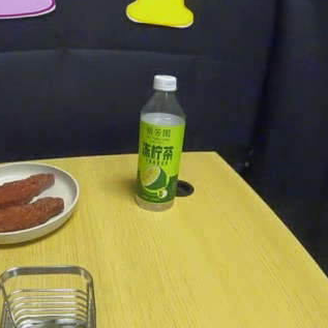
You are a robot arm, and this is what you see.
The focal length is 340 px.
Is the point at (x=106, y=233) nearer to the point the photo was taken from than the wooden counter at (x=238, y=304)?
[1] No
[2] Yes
1
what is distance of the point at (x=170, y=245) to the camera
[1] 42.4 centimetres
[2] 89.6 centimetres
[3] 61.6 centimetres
1
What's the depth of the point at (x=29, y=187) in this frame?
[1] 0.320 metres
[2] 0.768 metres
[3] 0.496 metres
3
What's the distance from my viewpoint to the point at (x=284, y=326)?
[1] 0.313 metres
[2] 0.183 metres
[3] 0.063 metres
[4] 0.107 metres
1
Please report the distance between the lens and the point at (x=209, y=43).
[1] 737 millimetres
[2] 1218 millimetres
1
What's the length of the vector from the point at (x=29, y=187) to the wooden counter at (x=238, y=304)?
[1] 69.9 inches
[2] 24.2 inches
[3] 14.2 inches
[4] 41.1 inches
3
